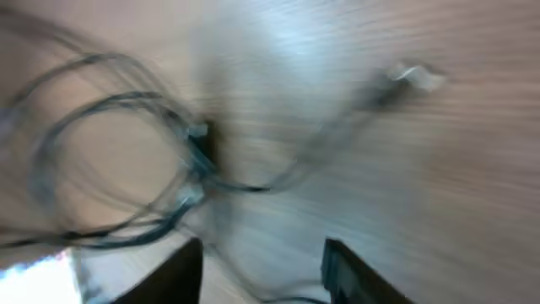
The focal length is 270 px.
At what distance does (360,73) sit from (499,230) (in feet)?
0.257

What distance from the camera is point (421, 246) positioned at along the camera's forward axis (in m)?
0.116

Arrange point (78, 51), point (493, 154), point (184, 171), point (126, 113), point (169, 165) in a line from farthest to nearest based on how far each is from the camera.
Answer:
1. point (78, 51)
2. point (126, 113)
3. point (169, 165)
4. point (184, 171)
5. point (493, 154)

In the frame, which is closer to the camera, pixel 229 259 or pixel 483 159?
pixel 483 159

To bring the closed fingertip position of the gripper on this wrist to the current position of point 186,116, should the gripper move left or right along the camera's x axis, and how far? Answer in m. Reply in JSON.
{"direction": "left", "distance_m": 0.069}

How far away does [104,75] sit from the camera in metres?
0.359

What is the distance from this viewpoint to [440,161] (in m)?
0.105

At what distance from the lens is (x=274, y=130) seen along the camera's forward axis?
163 millimetres

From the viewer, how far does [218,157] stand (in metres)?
0.209

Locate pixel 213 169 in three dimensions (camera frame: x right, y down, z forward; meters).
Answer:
(-0.043, 0.014, 0.218)

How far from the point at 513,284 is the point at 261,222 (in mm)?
129

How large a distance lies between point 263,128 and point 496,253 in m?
0.122

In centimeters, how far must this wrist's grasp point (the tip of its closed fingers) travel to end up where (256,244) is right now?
10.7

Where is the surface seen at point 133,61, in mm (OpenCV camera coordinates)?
(-139, -94, 284)

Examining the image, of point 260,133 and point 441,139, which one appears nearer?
point 441,139

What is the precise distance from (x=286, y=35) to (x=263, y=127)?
0.179 feet

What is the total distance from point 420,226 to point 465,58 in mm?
67

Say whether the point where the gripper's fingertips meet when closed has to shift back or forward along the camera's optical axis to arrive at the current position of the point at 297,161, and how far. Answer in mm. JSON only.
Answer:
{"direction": "forward", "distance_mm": 60}

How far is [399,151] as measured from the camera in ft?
0.377

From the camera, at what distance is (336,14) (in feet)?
0.402

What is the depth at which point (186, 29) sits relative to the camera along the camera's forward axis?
0.677 ft

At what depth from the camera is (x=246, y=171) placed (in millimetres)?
188

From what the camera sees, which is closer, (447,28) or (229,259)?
(447,28)

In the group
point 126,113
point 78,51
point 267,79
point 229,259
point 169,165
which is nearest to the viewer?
point 267,79

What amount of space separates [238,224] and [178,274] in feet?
0.464

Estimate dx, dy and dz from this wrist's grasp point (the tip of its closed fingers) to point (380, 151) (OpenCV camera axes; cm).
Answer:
(5.0, -3.5, 2.6)

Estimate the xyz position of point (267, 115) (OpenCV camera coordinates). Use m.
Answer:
(0.000, -0.022, 0.165)
